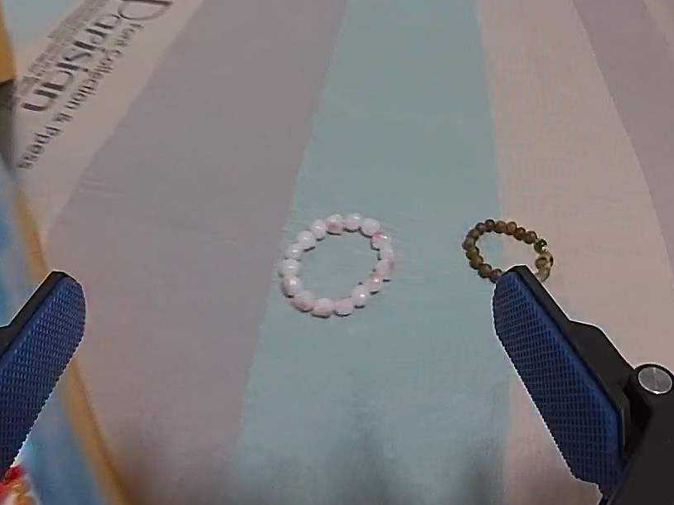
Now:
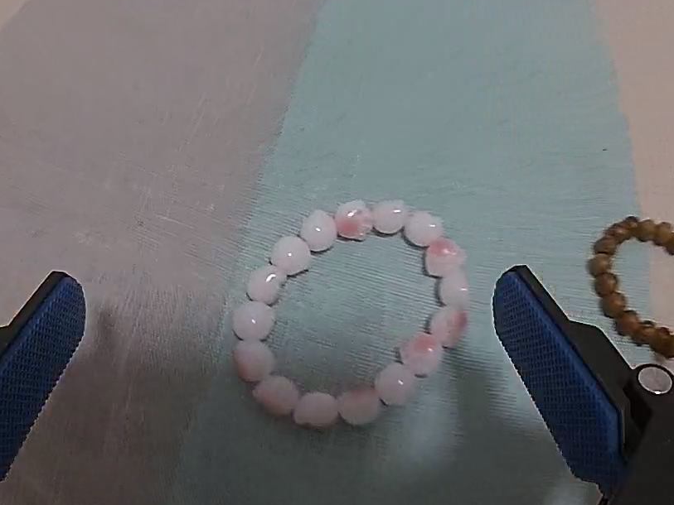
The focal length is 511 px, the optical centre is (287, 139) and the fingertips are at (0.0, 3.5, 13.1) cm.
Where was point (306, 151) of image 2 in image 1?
[311, 190]
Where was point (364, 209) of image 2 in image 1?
[340, 218]
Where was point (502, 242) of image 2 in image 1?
[415, 231]
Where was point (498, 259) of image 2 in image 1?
[411, 241]
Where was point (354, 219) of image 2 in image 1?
[335, 223]
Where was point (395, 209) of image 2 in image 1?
[355, 217]
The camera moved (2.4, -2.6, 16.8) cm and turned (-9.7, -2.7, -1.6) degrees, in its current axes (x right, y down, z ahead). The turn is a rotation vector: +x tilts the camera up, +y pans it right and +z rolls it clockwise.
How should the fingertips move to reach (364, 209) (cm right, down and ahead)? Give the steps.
Match in image 1: (340, 218)
Lens distortion: small
Without the rotation = (340, 218) rotated by (9.7, 2.7, 1.6) degrees = (363, 133)
Shift in y = 133 - 209 = -76 px
Pixels from centre = 133 - 139 = -6 px
Depth = (focal length * move down - pixels from centre * move ahead) / shift = (511 * (-2.6) - (-6) * 16.8) / (-76) = (-1328.6 - (-100.8)) / (-76) = -1227.8 / (-76) = 16.2 cm
Right of the camera = (x - centre x) * depth / focal length = (364 - 287) * 16.2 / 511 = 2.4 cm
Down from the camera = (y - centre y) * depth / focal length = (209 - 139) * 16.2 / 511 = 2.2 cm
From the fingertips = (right, down, depth) - fingertips = (2.4, 2.2, 16.2) - (0.0, 3.5, 13.1) = (2.4, -1.3, 3.1) cm
If I closed now, would that point be between the fingertips? no
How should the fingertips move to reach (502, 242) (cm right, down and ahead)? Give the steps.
Match in image 1: (415, 231)
Lens distortion: large, but it mostly cancels out here
Without the rotation = (415, 231) rotated by (9.7, 2.7, 1.6) degrees = (437, 148)
Shift in y = 148 - 242 = -94 px
Pixels from centre = 148 - 139 = 9 px
Depth = (focal length * move down - pixels from centre * move ahead) / shift = (511 * (-2.6) - 9 * 16.8) / (-94) = (-1328.6 - 151.2) / (-94) = -1479.8 / (-94) = 15.7 cm
Right of the camera ~ 7.2 cm
Down from the camera ~ 3.4 cm
From the fingertips = (right, down, depth) - fingertips = (7.2, 3.4, 15.7) - (0.0, 3.5, 13.1) = (7.2, -0.1, 2.6) cm
If I closed now, would that point be between the fingertips? no
